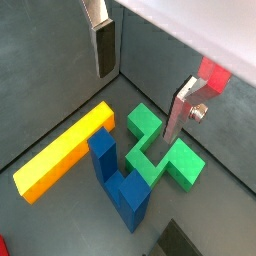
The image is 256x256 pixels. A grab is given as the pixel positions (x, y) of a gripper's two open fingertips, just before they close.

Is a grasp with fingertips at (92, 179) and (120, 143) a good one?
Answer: Yes

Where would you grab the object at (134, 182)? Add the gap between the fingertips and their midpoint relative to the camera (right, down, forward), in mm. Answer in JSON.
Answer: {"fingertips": [[92, 191], [128, 143]], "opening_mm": 79, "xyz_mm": [-20, 42, 238]}

